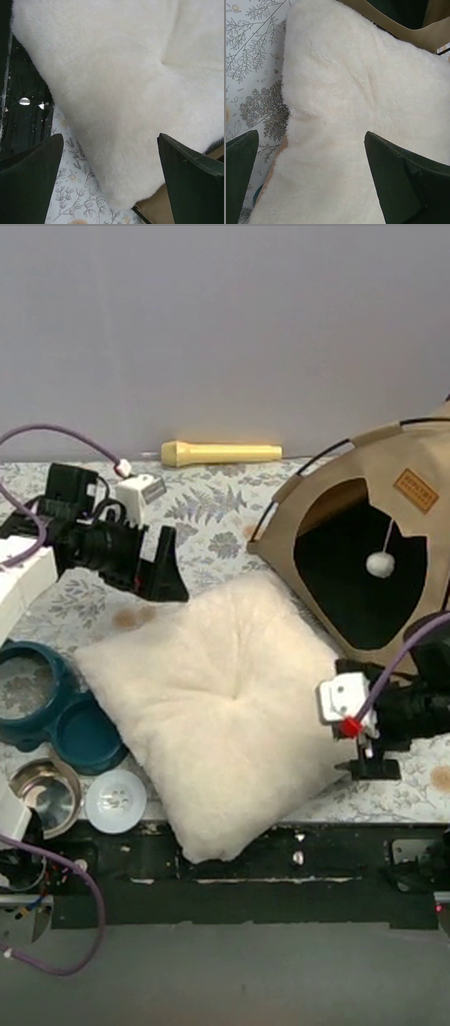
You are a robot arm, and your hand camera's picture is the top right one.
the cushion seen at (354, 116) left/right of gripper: right
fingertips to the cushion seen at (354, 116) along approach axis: 5 cm
